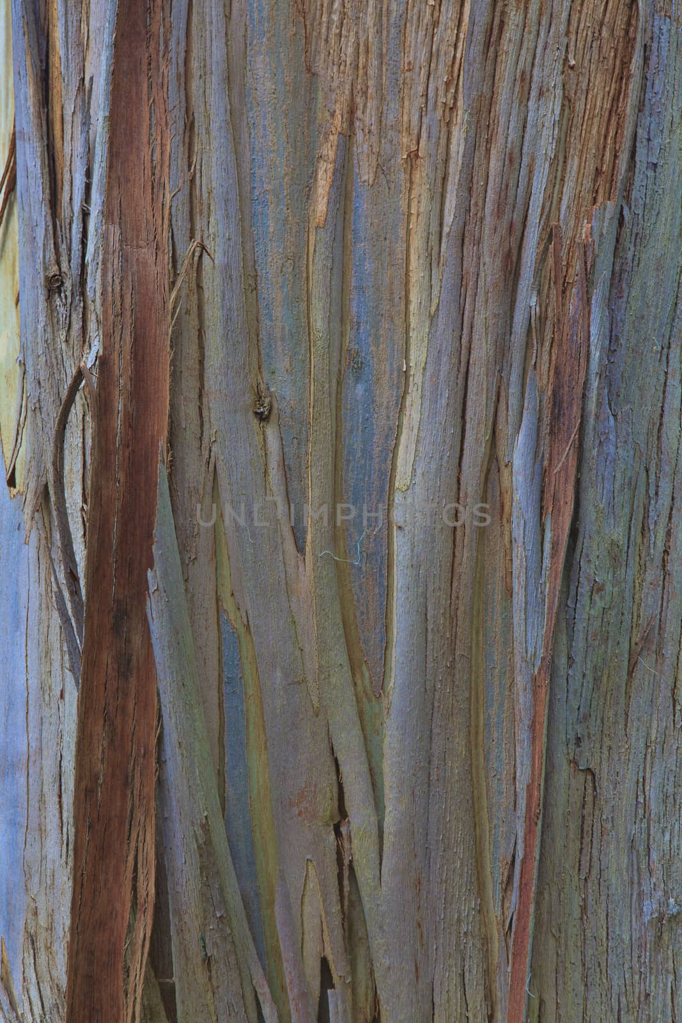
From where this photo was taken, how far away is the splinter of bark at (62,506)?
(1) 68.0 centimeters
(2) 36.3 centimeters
(1)
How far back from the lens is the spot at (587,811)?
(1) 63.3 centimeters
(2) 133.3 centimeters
(1)
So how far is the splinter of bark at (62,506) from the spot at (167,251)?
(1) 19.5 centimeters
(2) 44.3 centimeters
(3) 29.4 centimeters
(1)
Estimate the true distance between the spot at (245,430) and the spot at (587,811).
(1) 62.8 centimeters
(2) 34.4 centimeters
(2)
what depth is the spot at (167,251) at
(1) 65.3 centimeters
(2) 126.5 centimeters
(1)
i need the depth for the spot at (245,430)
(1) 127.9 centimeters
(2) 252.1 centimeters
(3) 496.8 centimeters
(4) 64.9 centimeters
(4)
